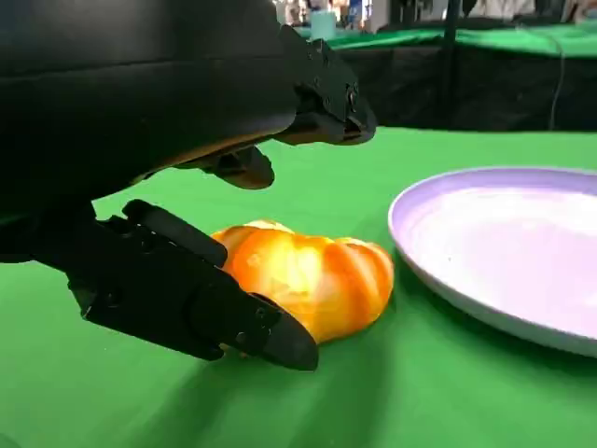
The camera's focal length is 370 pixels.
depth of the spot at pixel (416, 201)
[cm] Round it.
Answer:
27
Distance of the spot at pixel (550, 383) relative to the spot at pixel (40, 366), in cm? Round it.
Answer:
23
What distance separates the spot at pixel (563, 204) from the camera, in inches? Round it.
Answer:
11
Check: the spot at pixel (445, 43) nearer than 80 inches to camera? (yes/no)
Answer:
Yes.
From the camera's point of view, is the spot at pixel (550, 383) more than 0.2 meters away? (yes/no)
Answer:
No.
